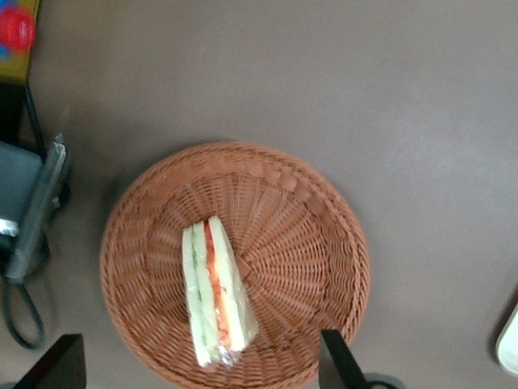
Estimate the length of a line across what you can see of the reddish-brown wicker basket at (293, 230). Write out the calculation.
Real size: about 29.1 cm
Edge pixels: (147, 362), (322, 176)
Size in pixels = sqrt((322 - 147)^2 + (362 - 176)^2) = 255 px
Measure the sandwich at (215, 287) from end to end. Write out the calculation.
Real size: about 15.5 cm
Edge pixels: (202, 221), (231, 364)
Size in pixels = sqrt((231 - 202)^2 + (364 - 221)^2) = 146 px
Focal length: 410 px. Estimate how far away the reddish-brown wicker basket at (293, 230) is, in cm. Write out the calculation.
Depth = focal length * real size / size in pixels = 410 * 29.1 / 255 = 46.8 cm
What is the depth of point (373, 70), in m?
0.447
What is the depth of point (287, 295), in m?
0.485
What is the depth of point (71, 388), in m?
0.132
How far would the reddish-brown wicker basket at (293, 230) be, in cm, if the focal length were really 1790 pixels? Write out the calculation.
Depth = focal length * real size / size in pixels = 1790 * 29.1 / 255 = 204.3 cm
